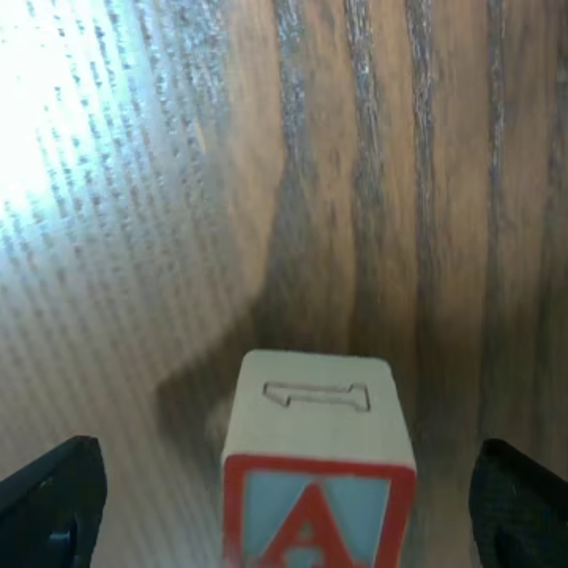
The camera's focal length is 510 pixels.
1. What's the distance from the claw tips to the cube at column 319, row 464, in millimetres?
Roughly 19 mm
